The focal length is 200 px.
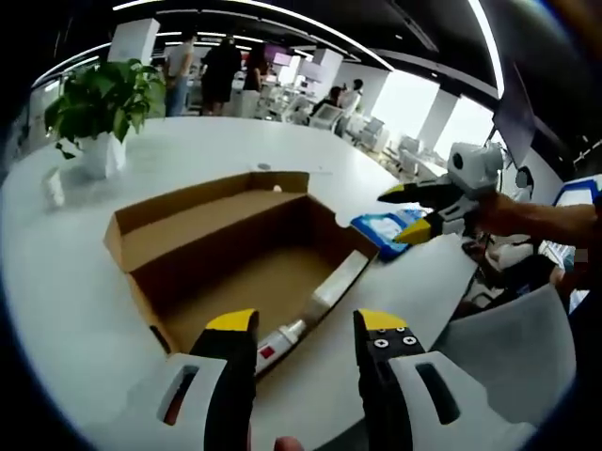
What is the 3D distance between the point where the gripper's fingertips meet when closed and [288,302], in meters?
0.156

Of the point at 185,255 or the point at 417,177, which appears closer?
the point at 185,255

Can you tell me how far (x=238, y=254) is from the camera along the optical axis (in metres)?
0.275

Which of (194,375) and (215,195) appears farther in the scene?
(215,195)

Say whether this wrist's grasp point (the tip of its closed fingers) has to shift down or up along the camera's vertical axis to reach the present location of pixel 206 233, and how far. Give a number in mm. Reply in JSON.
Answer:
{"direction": "up", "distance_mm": 40}

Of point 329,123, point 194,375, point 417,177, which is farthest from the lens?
point 417,177

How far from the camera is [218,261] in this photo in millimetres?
246

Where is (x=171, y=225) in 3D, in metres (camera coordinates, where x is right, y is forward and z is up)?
(-0.192, 0.234, -0.002)

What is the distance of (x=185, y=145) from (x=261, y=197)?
0.431m

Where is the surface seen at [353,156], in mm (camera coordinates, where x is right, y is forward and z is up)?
(229, 946, 344)

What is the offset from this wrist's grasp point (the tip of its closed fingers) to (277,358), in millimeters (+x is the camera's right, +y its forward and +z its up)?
(-30, 58, -97)

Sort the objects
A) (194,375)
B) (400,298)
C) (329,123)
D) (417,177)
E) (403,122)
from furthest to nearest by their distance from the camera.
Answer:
(403,122) > (417,177) > (329,123) > (400,298) > (194,375)

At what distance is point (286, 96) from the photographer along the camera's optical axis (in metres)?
3.781

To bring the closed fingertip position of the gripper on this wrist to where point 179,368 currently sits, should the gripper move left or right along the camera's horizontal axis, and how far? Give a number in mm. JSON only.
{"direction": "left", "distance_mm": 43}

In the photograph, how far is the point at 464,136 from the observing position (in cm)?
334.6

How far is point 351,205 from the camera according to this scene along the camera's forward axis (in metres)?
0.548

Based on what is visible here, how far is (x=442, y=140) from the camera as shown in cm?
380.7

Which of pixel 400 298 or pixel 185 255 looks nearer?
pixel 185 255

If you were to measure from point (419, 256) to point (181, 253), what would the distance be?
0.521m

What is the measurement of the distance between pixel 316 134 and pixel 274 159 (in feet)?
1.824

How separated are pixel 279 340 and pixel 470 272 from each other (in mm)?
667

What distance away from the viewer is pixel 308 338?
237 mm

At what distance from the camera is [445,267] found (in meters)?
0.470

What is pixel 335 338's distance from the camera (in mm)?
247

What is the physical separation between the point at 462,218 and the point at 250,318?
25.3 centimetres

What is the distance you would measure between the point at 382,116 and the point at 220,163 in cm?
567.4

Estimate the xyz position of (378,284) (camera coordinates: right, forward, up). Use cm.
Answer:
(13.5, 35.1, -11.4)
